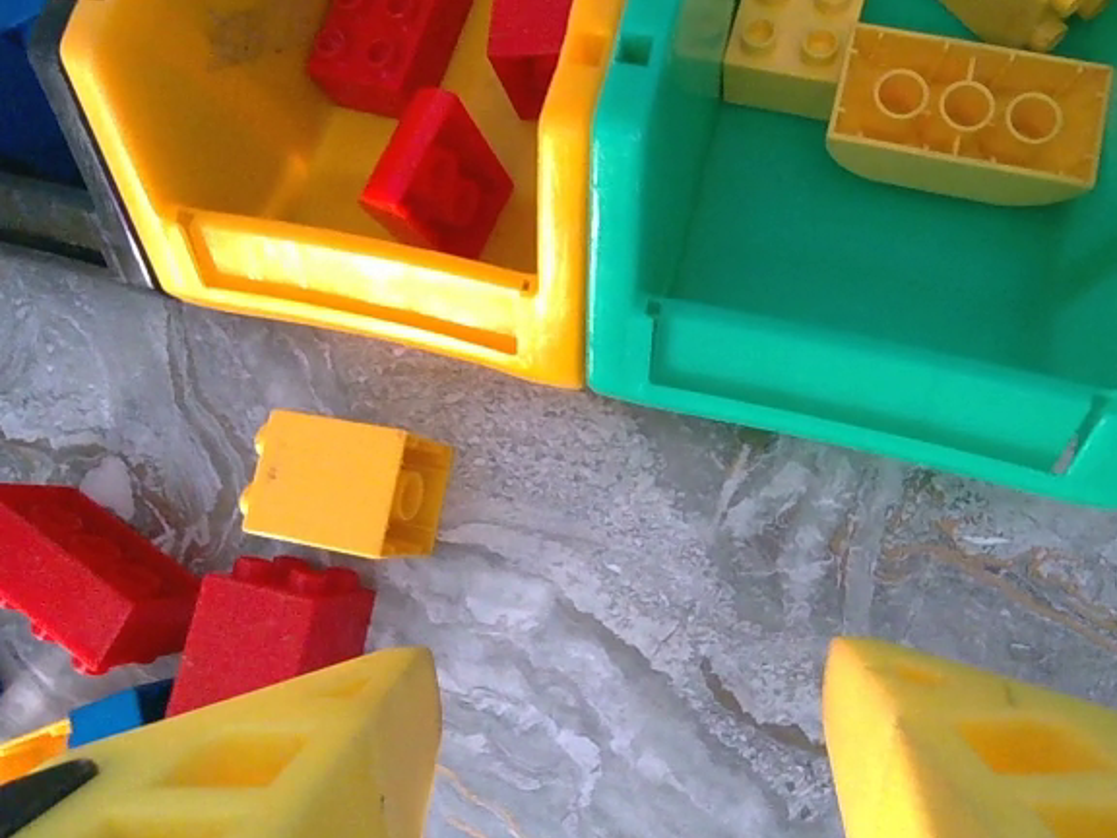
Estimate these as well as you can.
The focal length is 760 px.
Query: Which is horizontally closer to the image's right edge, the yellow lego seen at (346, 487) or the red lego seen at (97, 590)?
Result: the yellow lego
Query: If the yellow lego seen at (346, 487) started tipping sideways toward the red lego seen at (97, 590), which side of the yellow lego seen at (346, 487), left or right as the camera sees it, would need a brace?
Result: left
Query: If the left and right halves of the photo were swapped, would the part of the yellow-orange bin seen at (239, 169) end up in the right half?
Result: yes
